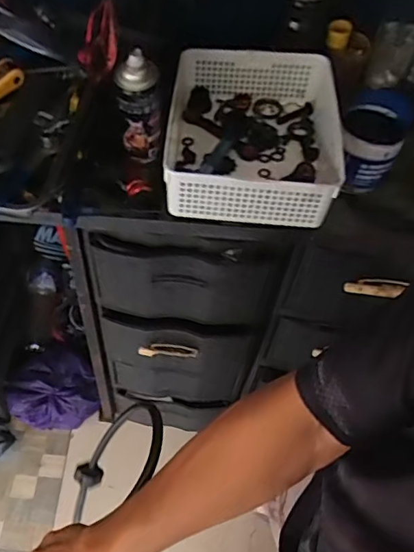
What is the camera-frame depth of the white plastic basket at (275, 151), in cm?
81.2
